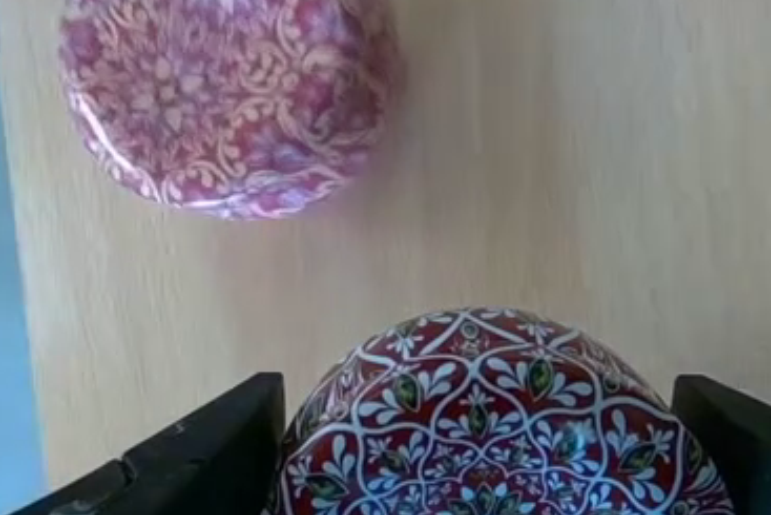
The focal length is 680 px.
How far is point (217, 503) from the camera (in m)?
0.08
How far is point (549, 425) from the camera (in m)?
0.08
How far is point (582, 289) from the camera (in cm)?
28.3
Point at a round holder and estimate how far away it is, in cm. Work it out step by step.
Location: (494, 497)
Opposite edges: (272, 490), (727, 490)
Size in the image = 727 - 272 = 455 px
Real size ~ 5.7 cm
Depth = focal length * real size / size in the image = 680 * 5.7 / 455 = 8.5 cm
